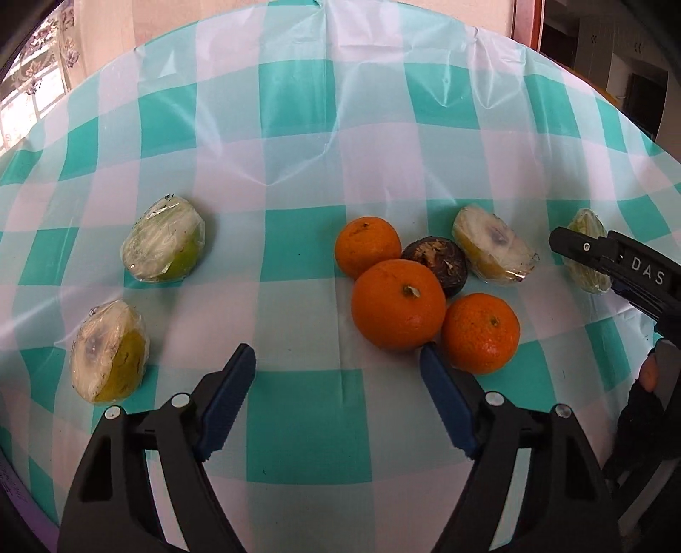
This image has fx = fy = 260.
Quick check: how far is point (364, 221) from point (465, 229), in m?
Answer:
About 0.061 metres apart.
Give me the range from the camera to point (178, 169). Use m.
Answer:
Around 0.163 metres.
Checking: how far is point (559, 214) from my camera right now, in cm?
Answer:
I'd say 16.1 centimetres.
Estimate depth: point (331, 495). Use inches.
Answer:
That's 3.4 inches.
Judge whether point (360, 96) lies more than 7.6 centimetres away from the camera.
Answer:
yes
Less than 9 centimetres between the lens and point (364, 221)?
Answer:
no
